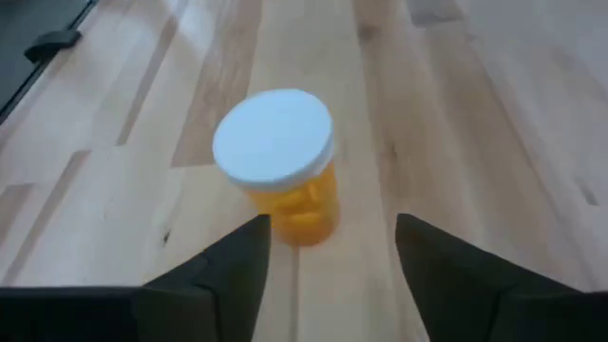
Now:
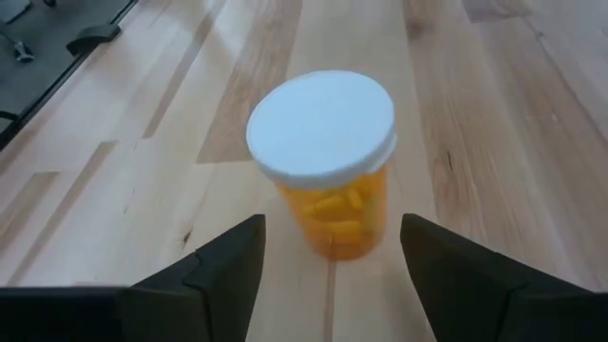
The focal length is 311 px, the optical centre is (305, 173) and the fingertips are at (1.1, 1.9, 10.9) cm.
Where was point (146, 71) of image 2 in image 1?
[114, 78]
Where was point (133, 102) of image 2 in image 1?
[103, 109]
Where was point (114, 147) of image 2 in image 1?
[88, 156]
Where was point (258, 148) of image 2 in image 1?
[223, 160]
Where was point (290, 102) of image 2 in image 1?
[248, 119]
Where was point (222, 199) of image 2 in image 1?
[197, 200]
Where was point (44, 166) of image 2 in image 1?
[18, 179]
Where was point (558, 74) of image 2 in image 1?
[484, 75]
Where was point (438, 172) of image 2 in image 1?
[384, 164]
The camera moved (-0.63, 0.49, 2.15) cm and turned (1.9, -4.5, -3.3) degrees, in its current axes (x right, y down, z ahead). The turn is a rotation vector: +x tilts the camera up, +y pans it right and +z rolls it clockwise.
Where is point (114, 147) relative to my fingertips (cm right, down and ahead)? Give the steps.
Match in image 1: (88, 156)
Lens distortion: small, but there's too little parallax to triangulate reliably
Depth by eye ≈ 21.7 cm
Right of the camera ≈ -13.5 cm
Down from the camera ≈ -1.8 cm
Offset = (right, down, depth) − fingertips = (-13.5, -1.8, 21.7) − (1.1, 1.9, 10.9) = (-14.6, -3.7, 10.8) cm
Would the fingertips close on that exact spot? no
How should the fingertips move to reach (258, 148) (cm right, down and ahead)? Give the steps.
Match in image 1: (223, 160)
Lens distortion: small
Corrected for the turn = (223, 160) rotated by (-1.9, 4.5, 3.3) degrees = (249, 167)
Shift in y = 167 − 148 = 19 px
Pixels from centre = 167 − 173 = -6 px
Depth = (focal length × move down − pixels from centre × move ahead) ÷ shift = (311 × 0.49 − (-6) × 2.15) ÷ 19 = (152.39 − (-12.9)) ÷ 19 = 165.29 ÷ 19 = 8.7 cm
Right of the camera = (x − centre x) × depth ÷ focal length = (258 − 305) × 8.7 ÷ 311 = -1.3 cm
Down from the camera = (y − centre y) × depth ÷ focal length = (148 − 173) × 8.7 ÷ 311 = -0.7 cm
Offset = (right, down, depth) − fingertips = (-1.3, -0.7, 8.7) − (1.1, 1.9, 10.9) = (-2.4, -2.6, -2.2) cm
Would the fingertips close on that exact spot? no
